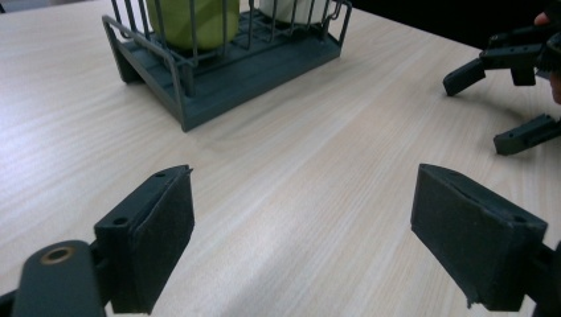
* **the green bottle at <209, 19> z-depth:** 205 mm
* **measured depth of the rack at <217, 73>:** 252 mm
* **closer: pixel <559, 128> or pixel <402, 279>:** pixel <402, 279>
